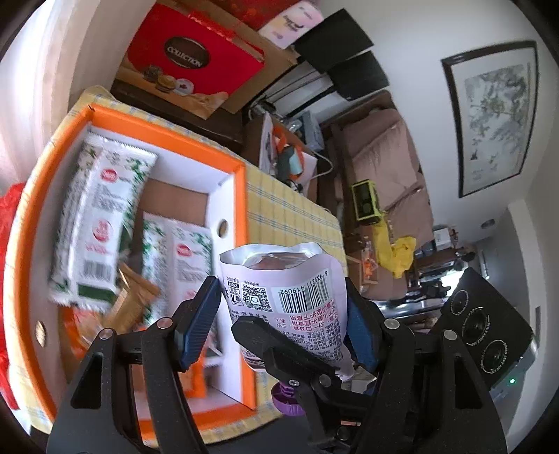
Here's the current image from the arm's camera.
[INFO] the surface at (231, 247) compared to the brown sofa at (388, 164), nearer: the surface at (231, 247)
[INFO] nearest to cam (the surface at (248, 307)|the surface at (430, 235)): the surface at (248, 307)
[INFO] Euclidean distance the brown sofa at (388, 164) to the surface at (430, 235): 1500 mm
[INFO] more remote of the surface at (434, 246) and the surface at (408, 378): the surface at (434, 246)
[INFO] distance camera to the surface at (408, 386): 42 mm
